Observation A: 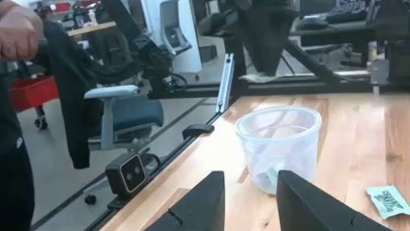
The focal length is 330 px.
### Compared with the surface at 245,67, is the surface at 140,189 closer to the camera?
Yes

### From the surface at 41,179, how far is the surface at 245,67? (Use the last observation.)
The Euclidean distance from the surface at 41,179 to the surface at 245,67 measures 222.3 cm.

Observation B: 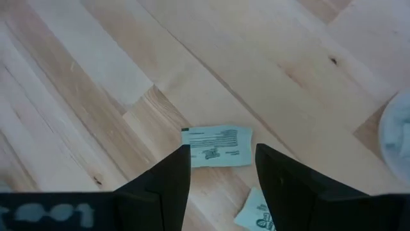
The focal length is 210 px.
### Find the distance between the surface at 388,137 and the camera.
The surface at 388,137 is at a depth of 14.9 cm.

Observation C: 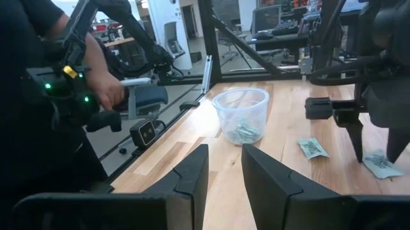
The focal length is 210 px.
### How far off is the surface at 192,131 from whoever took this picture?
In camera coordinates, the surface at 192,131 has a depth of 48.8 cm.

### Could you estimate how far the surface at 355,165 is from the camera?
From the lens, the surface at 355,165 is about 30.0 cm away.

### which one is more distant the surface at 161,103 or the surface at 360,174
Between the surface at 360,174 and the surface at 161,103, the one that lies farther from the camera is the surface at 161,103.

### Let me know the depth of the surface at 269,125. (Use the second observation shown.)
The picture puts the surface at 269,125 at a depth of 17.0 cm.

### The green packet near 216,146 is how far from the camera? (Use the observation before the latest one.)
The green packet near 216,146 sits 17.3 cm from the camera.

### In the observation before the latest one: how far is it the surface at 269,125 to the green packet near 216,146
The straight-line distance between the surface at 269,125 and the green packet near 216,146 is 4.6 cm.

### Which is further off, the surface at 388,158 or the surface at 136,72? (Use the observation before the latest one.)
From the camera's viewpoint, the farther of the surface at 388,158 and the surface at 136,72 is the surface at 136,72.

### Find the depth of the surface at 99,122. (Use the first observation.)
From the lens, the surface at 99,122 is about 178.8 cm away.

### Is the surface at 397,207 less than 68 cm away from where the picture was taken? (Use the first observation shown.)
Yes

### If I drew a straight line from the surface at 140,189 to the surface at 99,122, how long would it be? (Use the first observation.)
From the surface at 140,189 to the surface at 99,122 it is 140.4 cm.

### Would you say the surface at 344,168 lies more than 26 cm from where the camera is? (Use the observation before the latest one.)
No

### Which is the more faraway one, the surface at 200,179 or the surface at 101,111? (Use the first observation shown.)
Of the surface at 200,179 and the surface at 101,111, the one with the larger depth is the surface at 101,111.

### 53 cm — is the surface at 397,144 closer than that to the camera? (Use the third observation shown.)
Yes

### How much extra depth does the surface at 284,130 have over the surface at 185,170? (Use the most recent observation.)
The distance from the camera to the surface at 284,130 exceeds that to the surface at 185,170 by 34.7 cm.

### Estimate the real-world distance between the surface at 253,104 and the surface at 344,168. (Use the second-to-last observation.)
As the crow flies, the surface at 253,104 to the surface at 344,168 is 8.4 cm.

